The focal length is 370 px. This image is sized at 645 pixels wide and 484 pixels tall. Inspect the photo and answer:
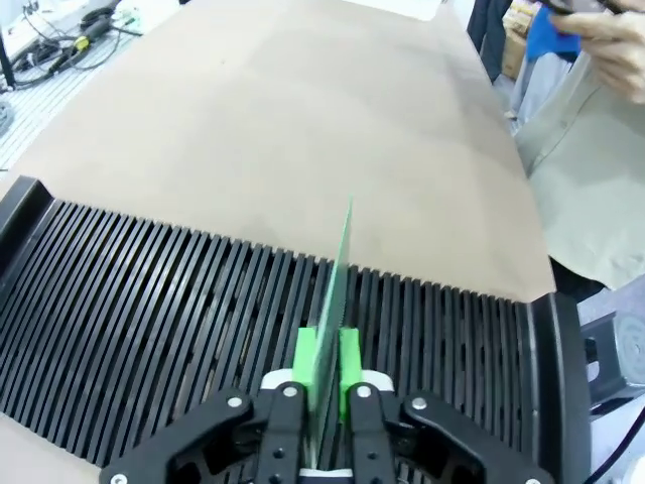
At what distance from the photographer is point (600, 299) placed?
54.02 inches

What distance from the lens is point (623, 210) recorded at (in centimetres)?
34.0

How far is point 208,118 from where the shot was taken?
0.364m

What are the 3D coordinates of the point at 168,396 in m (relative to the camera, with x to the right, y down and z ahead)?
(-0.092, 0.088, 0.191)

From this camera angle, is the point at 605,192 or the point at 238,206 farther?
the point at 605,192

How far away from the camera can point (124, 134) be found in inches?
13.29

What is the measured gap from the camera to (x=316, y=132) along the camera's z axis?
0.371 meters

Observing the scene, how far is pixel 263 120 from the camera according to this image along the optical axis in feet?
1.218

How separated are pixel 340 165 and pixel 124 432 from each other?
28.9 centimetres

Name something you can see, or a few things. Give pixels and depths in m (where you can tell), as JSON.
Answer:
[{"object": "rack", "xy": [152, 304], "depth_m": 0.220}, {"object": "board", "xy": [342, 262]}]

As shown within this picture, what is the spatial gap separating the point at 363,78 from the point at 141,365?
0.434 metres

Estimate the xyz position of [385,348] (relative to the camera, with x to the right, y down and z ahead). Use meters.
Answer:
(0.041, 0.065, 0.230)

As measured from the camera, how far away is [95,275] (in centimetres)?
22.4

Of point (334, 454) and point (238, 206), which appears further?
point (238, 206)

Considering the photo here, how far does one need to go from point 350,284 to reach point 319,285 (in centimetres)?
2.2

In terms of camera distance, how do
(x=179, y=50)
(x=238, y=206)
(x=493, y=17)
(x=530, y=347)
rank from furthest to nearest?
(x=493, y=17), (x=179, y=50), (x=238, y=206), (x=530, y=347)

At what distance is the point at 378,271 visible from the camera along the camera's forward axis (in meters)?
0.259

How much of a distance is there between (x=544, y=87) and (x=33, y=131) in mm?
2318
